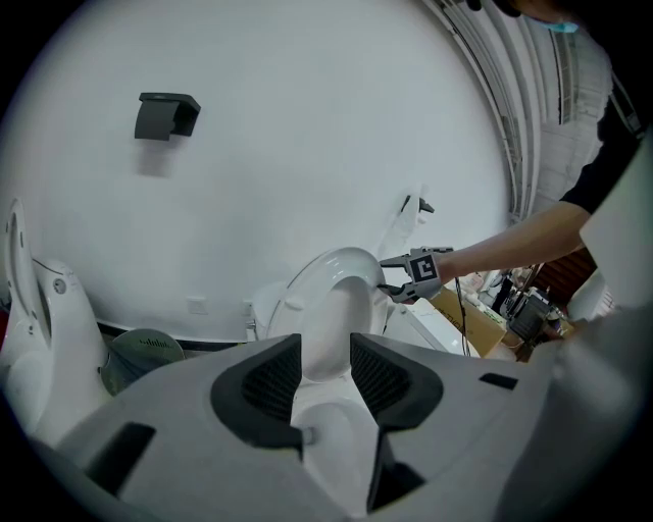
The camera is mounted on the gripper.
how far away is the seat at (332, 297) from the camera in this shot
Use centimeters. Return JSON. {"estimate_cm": 37.3}
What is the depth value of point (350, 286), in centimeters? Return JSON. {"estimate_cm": 38.7}
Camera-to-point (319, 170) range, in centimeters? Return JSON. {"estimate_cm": 53.6}
